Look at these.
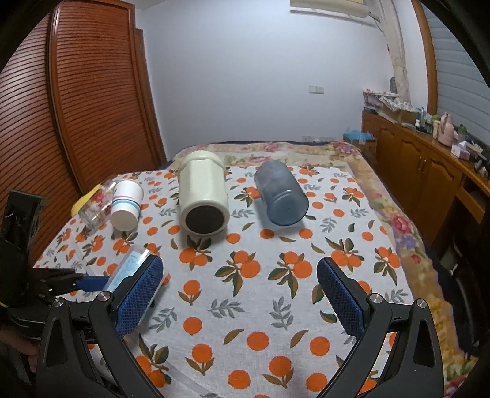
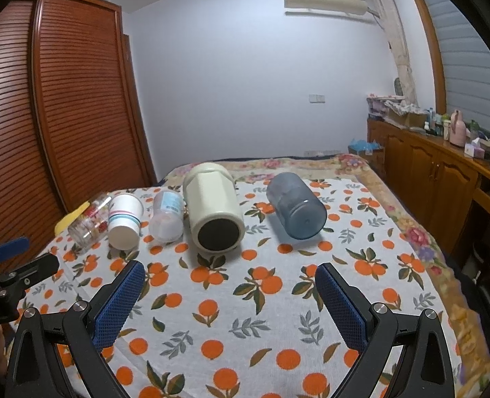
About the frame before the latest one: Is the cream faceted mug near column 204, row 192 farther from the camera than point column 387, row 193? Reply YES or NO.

NO.

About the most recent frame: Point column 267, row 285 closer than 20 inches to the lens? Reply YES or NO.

YES.

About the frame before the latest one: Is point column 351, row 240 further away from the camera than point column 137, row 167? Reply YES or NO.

NO.

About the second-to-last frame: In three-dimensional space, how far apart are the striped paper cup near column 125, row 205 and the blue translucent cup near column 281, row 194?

9.8 inches or so.

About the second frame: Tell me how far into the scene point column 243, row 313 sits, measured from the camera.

Maybe 7.3 inches.

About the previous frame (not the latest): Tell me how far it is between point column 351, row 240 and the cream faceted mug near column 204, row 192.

Roughly 8.5 inches in a straight line.

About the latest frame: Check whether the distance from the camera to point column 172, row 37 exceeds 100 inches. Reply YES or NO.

NO.

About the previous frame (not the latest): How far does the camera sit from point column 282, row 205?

Its depth is about 9.7 inches.

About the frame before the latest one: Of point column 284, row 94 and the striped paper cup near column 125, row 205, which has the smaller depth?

The striped paper cup near column 125, row 205 sits closer.

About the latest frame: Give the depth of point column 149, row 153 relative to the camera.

Maybe 87.4 inches.

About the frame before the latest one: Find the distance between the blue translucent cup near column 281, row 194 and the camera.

Depth: 9.6 inches.

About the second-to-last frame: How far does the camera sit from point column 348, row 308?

It's 2.6 inches away.

